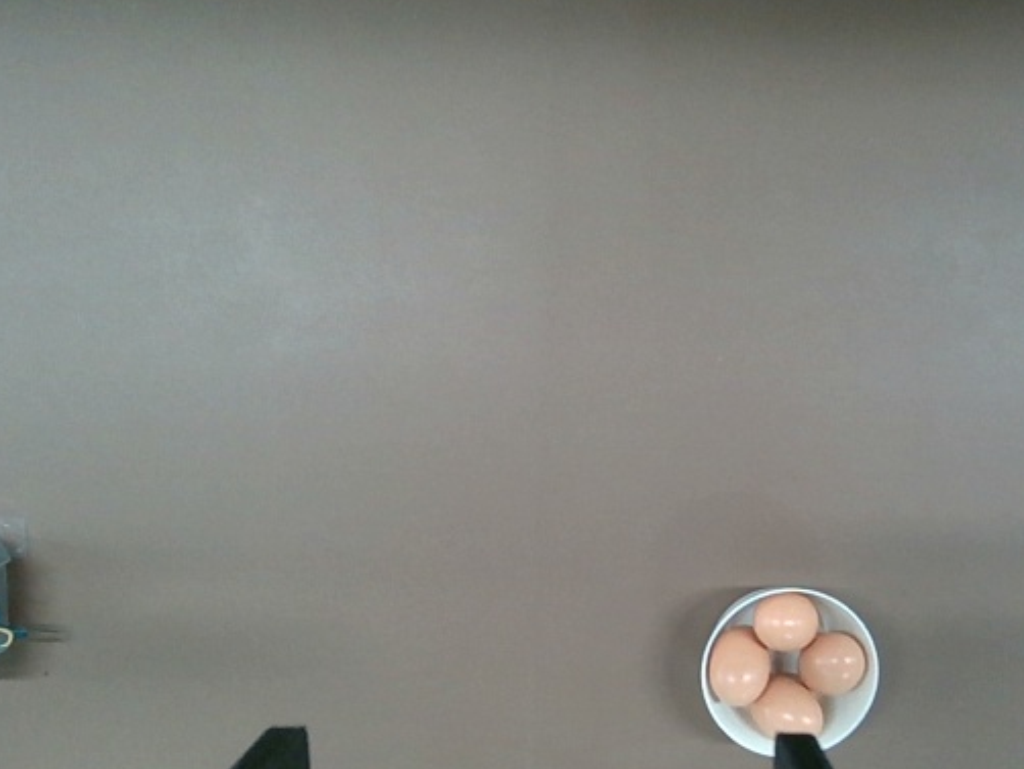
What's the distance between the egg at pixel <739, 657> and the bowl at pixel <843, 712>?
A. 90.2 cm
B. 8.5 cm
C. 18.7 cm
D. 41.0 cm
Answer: B
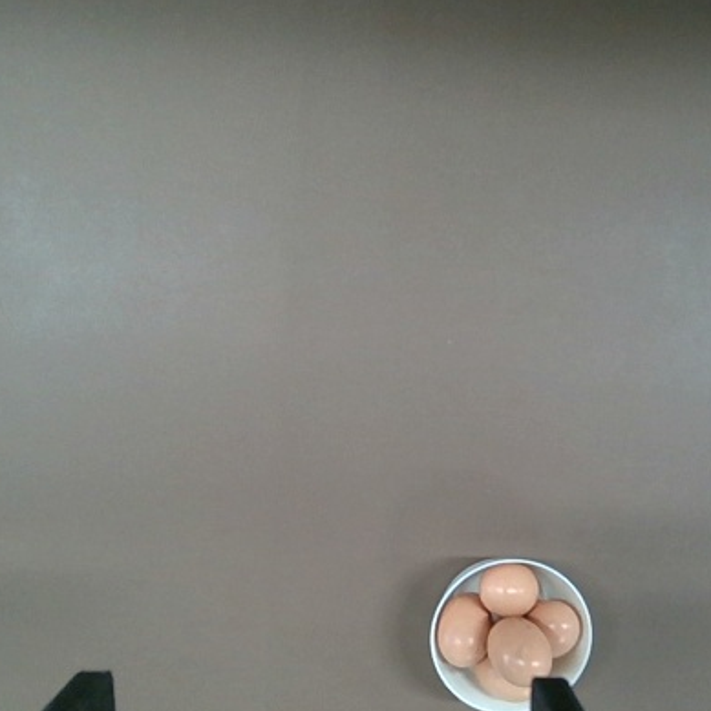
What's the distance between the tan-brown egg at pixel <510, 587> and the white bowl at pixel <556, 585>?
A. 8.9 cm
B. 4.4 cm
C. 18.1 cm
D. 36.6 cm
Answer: B
